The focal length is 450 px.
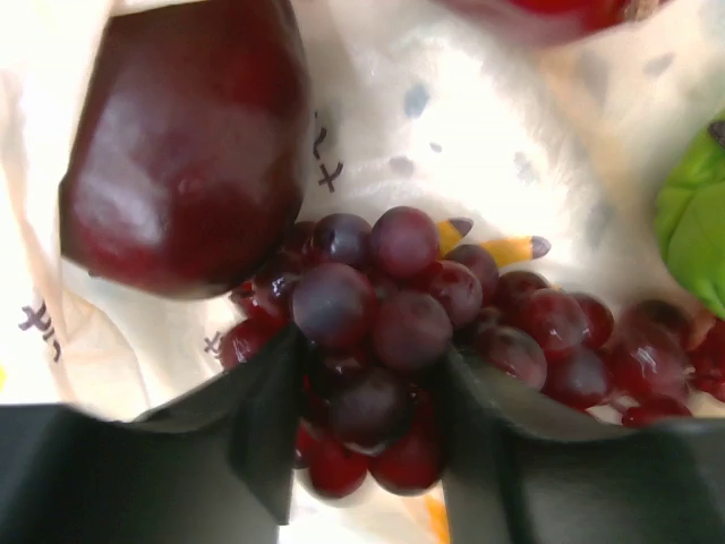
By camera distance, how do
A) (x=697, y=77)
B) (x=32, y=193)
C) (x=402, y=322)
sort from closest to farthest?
(x=32, y=193) < (x=402, y=322) < (x=697, y=77)

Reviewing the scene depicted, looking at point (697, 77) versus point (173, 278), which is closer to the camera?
point (173, 278)

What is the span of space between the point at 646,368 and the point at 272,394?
10.6 cm

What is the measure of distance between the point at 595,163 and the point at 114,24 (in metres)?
0.131

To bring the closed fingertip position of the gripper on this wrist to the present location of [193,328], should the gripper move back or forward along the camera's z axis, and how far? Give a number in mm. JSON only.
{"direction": "forward", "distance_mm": 30}

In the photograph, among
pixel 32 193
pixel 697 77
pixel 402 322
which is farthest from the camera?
pixel 697 77

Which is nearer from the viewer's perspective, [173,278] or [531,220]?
[173,278]

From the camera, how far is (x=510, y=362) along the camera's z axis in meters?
0.110

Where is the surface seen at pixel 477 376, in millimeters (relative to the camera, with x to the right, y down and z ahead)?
(23, 21, 95)

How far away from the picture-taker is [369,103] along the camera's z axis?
140 millimetres

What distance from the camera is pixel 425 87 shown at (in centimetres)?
13.6

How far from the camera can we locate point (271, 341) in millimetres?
121

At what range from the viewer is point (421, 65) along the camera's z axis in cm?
13.4

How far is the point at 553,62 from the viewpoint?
0.424 ft

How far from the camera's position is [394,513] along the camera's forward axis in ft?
0.681

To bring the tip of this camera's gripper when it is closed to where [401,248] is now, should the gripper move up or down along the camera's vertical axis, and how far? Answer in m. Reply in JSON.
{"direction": "up", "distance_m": 0.026}

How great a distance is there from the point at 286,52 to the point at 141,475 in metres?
0.084

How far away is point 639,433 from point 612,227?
12.5 cm

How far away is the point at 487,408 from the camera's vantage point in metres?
0.077

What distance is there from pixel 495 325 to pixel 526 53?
80 mm

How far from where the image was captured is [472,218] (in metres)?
0.149

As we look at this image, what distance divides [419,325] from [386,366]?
1.4 cm

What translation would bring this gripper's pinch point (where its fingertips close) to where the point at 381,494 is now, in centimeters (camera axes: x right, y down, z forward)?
(0.6, 8.1, 5.4)

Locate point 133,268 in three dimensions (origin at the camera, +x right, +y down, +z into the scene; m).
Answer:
(-0.049, -0.002, 0.091)

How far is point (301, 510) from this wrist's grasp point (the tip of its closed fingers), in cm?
11.7

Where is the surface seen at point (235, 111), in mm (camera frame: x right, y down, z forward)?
(-27, -33, 87)
